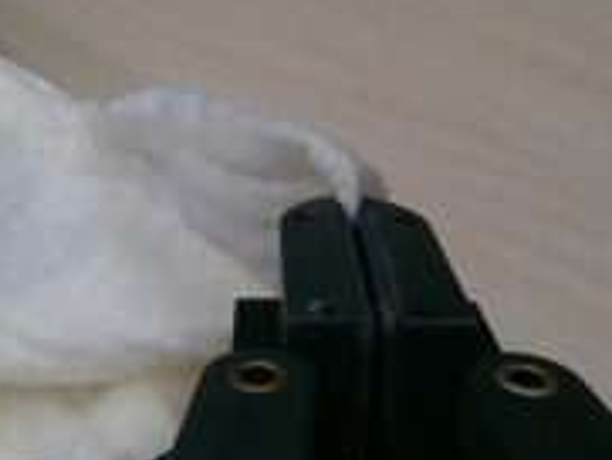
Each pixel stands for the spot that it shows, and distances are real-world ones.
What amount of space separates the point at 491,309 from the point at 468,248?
0.070ft

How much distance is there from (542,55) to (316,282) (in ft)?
0.720

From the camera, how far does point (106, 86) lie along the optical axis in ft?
0.873

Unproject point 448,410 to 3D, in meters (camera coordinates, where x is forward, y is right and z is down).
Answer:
(0.076, 0.014, 0.018)

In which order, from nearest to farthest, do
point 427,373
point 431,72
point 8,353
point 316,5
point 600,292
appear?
point 427,373, point 8,353, point 600,292, point 431,72, point 316,5

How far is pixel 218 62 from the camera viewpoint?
273mm

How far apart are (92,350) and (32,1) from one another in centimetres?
18.5

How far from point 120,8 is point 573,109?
0.180 metres

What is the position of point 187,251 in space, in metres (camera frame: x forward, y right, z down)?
(0.192, -0.031, 0.006)

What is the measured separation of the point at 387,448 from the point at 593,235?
0.163 meters

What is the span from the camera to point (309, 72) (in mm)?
269

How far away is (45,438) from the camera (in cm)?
17.9

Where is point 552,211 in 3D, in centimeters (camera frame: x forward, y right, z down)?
(22.6, 7.4, -0.6)

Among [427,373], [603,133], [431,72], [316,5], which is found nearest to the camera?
[427,373]

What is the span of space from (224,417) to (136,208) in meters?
0.144

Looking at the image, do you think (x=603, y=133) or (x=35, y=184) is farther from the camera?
(x=603, y=133)

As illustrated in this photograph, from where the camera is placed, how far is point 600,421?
65 millimetres

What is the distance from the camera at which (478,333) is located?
7.5cm

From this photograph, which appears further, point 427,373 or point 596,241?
point 596,241

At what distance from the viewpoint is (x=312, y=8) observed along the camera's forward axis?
0.961 feet

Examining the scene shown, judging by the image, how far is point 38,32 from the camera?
0.288m

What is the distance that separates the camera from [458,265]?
0.215 metres

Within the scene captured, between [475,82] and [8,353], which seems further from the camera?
[475,82]
